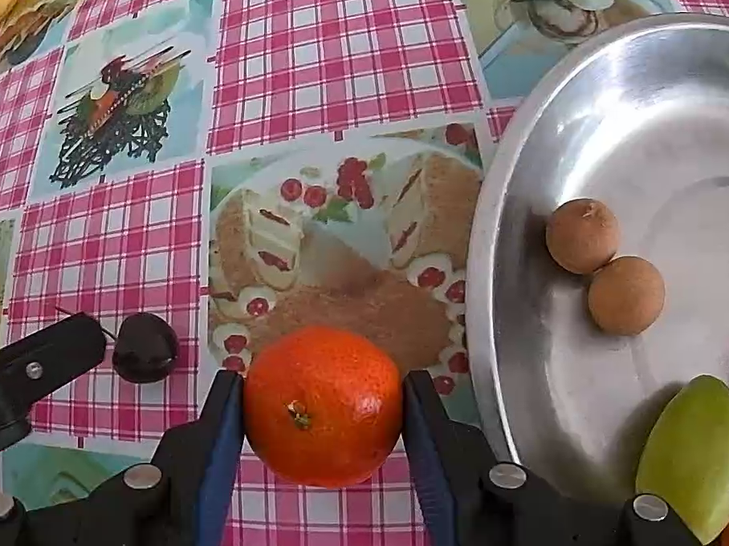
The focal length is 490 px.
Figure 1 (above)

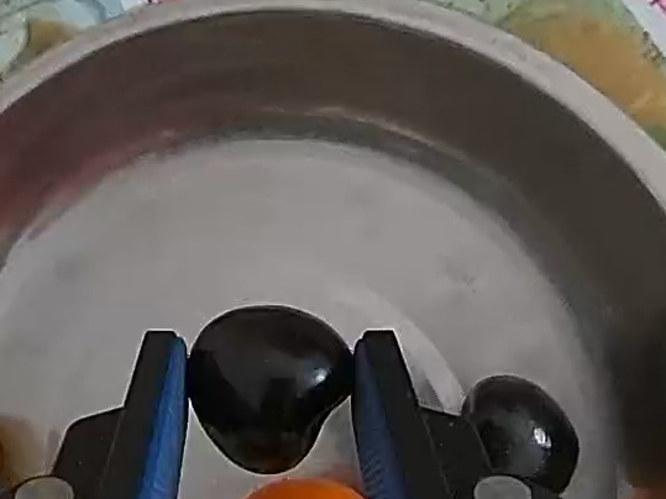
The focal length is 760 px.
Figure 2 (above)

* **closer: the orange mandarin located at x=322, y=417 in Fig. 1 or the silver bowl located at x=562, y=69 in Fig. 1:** The orange mandarin.
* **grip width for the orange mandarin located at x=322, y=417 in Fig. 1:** 37 mm.
